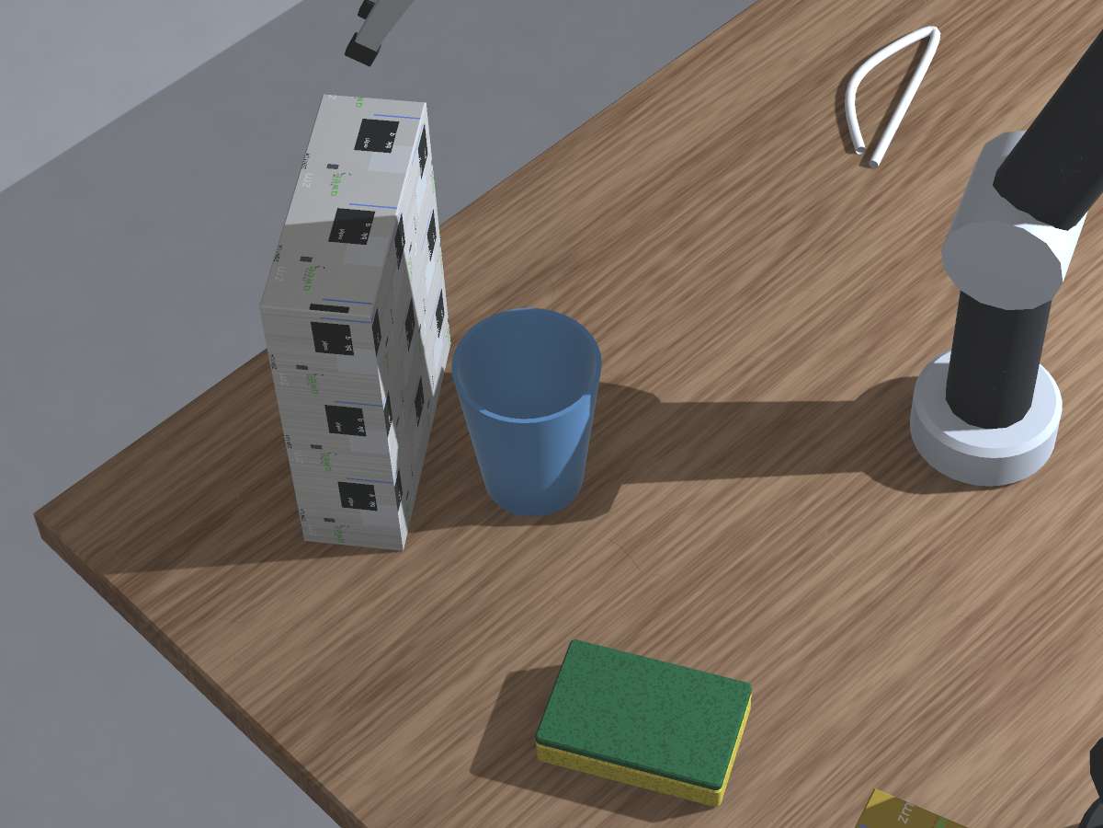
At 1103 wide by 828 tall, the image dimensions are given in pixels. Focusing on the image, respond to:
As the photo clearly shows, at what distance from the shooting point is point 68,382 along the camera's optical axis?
8.163 feet

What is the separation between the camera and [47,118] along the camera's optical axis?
273.7cm

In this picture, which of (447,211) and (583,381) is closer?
(583,381)

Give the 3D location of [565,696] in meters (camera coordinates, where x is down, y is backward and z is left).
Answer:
(0.154, -1.299, -0.008)

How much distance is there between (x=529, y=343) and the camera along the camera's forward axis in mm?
1386

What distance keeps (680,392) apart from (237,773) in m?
0.882

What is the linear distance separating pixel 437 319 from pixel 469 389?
78 millimetres

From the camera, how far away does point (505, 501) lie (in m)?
1.401

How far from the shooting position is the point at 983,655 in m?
1.336

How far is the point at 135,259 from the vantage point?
102.12 inches

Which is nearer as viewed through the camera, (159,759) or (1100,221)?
(1100,221)

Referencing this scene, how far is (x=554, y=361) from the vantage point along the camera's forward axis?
1.391 metres

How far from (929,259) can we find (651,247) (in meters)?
0.178

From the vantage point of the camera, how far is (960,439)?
1388 mm

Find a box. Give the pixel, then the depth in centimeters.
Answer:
(358, 320), 123.5 centimeters

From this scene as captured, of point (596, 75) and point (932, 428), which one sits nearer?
point (932, 428)

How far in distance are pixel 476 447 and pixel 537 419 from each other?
67 millimetres

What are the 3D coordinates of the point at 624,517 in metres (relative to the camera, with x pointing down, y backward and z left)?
(0.061, -1.404, -0.043)
